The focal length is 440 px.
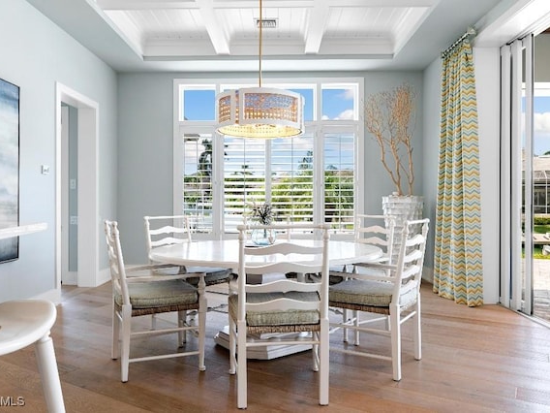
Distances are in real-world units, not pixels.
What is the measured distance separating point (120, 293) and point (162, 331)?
32 centimetres

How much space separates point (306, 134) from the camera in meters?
5.77

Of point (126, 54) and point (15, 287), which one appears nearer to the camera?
point (15, 287)

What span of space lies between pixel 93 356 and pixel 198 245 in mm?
964

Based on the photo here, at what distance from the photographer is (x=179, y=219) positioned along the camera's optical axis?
579 cm

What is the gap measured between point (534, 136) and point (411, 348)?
225 cm

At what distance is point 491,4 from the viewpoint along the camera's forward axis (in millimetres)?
3744

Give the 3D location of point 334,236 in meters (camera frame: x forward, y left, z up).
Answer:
(5.67, -0.77, -0.38)

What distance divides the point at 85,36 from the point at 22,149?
1.53 metres

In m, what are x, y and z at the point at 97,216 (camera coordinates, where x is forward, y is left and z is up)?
(5.04, 2.06, -0.12)

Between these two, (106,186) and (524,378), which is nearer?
(524,378)

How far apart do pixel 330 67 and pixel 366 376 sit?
410 cm

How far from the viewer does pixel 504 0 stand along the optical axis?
3638mm

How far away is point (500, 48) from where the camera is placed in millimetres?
4195

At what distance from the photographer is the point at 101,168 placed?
205 inches

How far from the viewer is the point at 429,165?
5445 millimetres

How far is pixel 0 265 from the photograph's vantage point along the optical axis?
10.7 ft

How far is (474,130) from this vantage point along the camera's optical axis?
4.16 metres

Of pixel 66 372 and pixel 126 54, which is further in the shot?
pixel 126 54

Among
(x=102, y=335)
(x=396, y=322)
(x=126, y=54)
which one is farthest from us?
(x=126, y=54)

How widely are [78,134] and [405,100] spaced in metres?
3.89

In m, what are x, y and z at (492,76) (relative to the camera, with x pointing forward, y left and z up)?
(4.19, -2.07, 1.24)

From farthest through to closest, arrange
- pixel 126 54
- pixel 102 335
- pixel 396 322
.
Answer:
pixel 126 54, pixel 102 335, pixel 396 322
